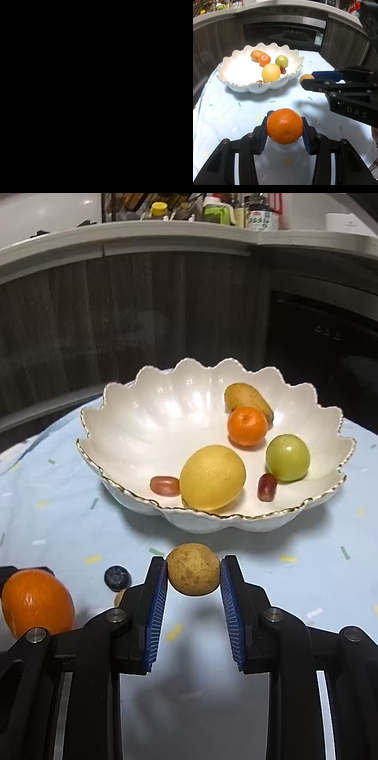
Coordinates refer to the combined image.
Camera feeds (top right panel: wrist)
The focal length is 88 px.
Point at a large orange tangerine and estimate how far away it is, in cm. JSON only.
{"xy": [284, 126], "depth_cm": 8.4}
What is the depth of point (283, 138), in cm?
8.3
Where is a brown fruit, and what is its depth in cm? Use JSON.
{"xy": [306, 77], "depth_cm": 13.8}
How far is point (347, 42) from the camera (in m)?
0.361
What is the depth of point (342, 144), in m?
0.056
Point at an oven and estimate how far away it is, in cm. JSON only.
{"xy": [284, 34], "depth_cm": 46.5}
